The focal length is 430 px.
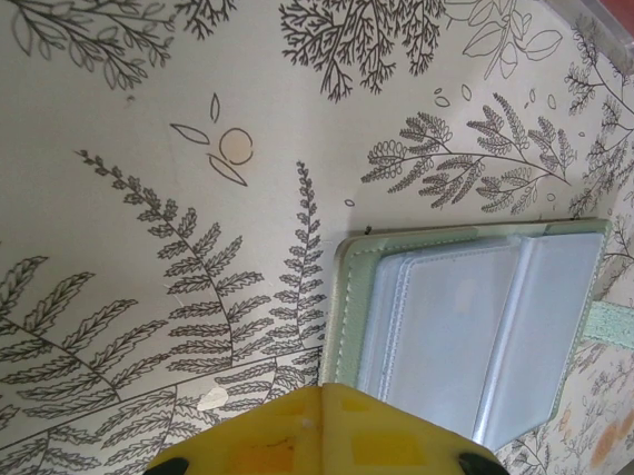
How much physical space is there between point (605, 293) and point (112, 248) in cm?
24.8

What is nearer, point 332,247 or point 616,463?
point 332,247

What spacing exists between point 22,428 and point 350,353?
7.4 centimetres

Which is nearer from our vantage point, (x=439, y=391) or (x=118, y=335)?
(x=118, y=335)

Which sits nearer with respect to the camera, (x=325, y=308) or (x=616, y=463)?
(x=325, y=308)

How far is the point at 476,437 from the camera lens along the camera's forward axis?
0.551 ft

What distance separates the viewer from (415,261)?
0.390 ft

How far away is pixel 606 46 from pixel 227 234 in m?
0.16

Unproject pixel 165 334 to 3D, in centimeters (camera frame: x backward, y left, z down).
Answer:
(-8.9, 3.2, 2.0)

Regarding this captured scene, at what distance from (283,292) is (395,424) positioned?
0.140 feet

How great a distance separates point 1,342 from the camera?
0.07m

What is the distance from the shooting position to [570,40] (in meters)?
0.15

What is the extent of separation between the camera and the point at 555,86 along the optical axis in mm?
149

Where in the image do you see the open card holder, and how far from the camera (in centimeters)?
(456, 337), 14.1 centimeters

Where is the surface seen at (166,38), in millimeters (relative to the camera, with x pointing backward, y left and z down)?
(-75, 26, -34)

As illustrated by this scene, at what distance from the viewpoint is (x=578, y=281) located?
18.7 cm

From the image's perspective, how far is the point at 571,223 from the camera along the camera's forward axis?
0.17m

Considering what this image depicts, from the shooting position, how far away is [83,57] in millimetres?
69
